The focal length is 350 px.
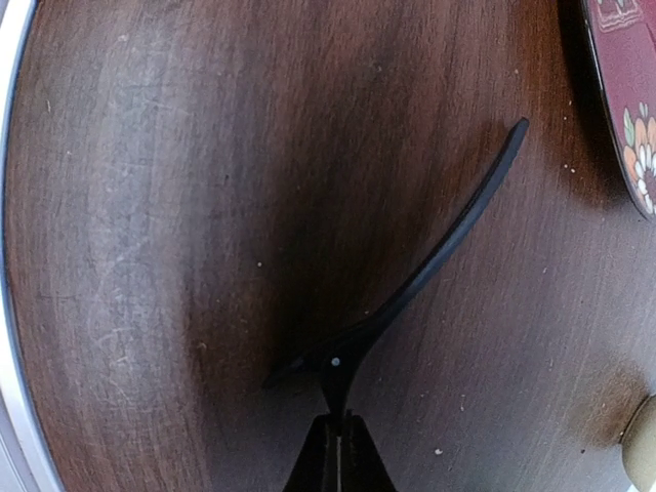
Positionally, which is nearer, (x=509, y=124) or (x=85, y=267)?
(x=85, y=267)

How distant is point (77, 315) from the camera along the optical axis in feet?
0.252

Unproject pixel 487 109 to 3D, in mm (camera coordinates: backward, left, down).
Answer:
(-102, -52, -45)

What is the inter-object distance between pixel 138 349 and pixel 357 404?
72mm

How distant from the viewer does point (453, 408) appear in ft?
0.407

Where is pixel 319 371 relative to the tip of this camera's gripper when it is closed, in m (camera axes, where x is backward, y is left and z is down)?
(-0.006, 0.006, -0.017)

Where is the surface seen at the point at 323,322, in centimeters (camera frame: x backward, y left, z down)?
(-9.9, 0.3, 2.3)

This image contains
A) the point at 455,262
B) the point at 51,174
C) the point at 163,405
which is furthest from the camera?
the point at 455,262

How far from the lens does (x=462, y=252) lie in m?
0.109

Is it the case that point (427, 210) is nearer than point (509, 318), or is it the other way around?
point (427, 210)

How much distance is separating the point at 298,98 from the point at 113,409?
10.7cm

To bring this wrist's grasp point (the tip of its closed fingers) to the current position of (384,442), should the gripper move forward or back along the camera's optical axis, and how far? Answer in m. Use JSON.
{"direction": "forward", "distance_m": 0.024}

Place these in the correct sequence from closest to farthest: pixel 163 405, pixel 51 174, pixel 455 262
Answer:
pixel 51 174, pixel 163 405, pixel 455 262

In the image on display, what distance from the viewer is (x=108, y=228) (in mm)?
76

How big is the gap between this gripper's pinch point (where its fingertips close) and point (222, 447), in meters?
0.040

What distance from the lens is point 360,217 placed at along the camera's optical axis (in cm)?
9.6

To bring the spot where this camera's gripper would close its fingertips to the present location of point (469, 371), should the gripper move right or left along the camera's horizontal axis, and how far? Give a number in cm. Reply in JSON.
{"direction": "right", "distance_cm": 5.2}

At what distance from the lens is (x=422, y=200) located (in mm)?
101

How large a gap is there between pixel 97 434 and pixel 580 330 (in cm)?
21.5

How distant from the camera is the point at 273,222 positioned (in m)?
0.089

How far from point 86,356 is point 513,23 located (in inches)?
7.13

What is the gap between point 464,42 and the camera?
0.313 feet

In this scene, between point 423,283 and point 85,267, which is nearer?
point 85,267

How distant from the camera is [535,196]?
116 mm

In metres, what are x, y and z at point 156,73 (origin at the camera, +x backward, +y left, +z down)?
(-0.073, 0.044, -0.043)

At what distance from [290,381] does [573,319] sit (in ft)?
0.450

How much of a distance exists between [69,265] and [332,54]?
0.091 metres
